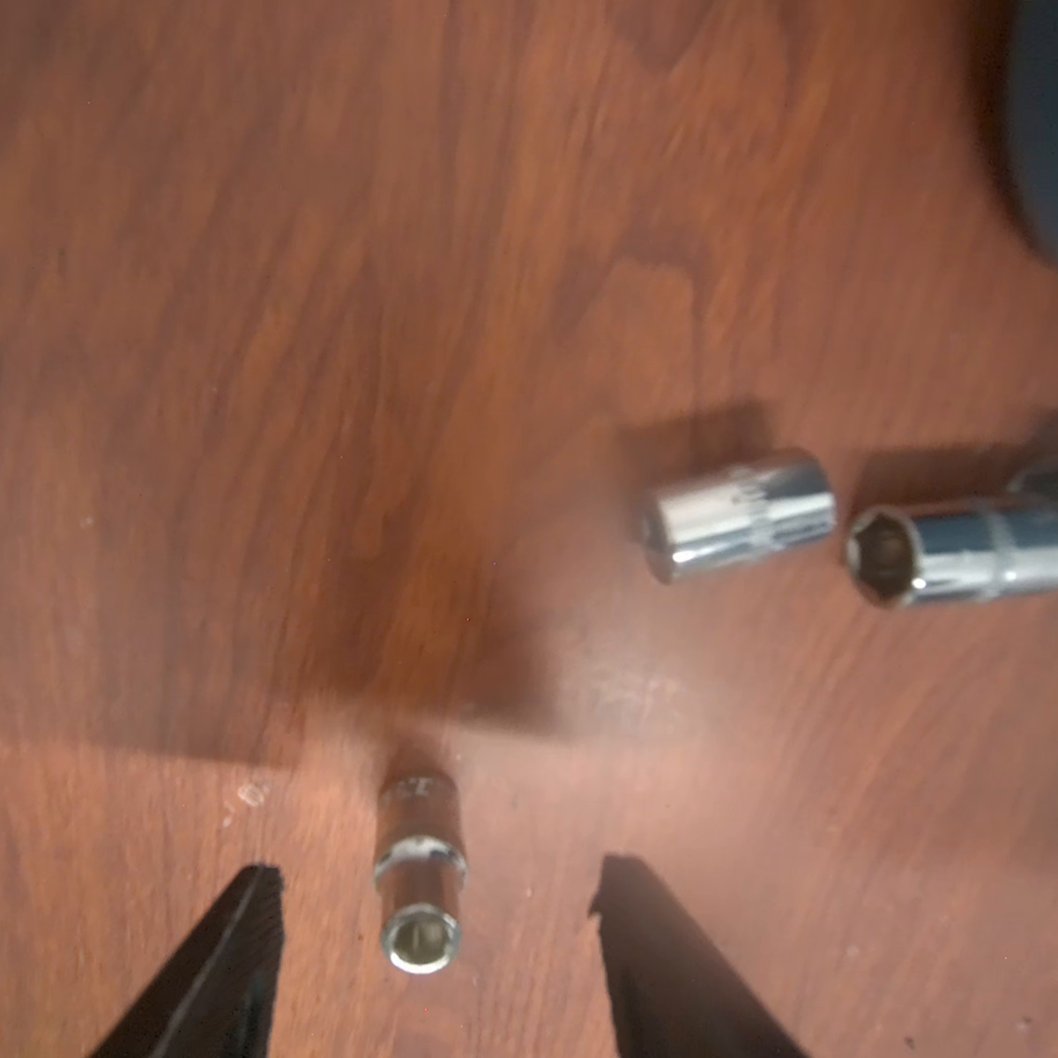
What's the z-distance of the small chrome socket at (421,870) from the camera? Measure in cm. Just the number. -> 10.1
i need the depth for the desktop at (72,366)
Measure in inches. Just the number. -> 3.7
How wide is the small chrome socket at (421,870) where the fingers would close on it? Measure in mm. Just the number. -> 16
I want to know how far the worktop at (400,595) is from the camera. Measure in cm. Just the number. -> 10.7
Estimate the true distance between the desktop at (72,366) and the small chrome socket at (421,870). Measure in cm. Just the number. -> 9.6
